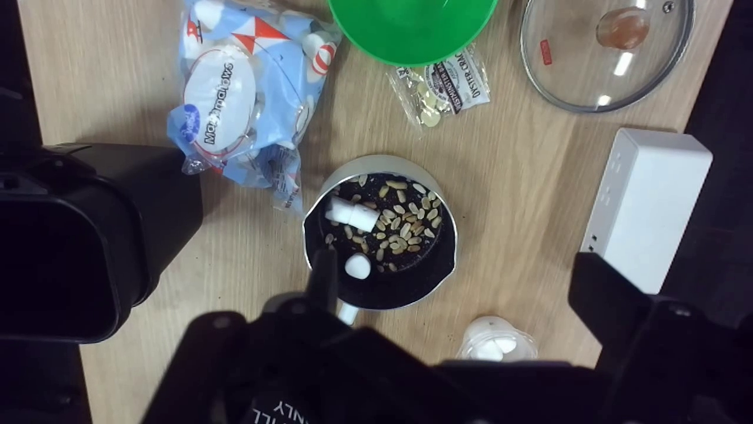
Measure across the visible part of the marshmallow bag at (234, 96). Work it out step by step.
Physical size ≈ 12.3 cm
Edge pixels: (183, 85), (312, 114)
Apparent size = √((312 - 183)² + (114 - 85)²) = 132 px
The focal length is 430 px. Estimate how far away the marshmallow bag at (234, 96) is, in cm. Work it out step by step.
Distance from the camera = focal length · physical size / apparent size = 430 · 12.3 / 132 = 40.1 cm
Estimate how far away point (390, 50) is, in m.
0.41
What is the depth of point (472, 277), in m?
0.56
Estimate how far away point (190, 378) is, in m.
0.09
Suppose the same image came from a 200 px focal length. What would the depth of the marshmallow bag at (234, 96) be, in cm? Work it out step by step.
Distance from the camera = focal length · physical size / apparent size = 200 · 12.3 / 132 = 18.6 cm
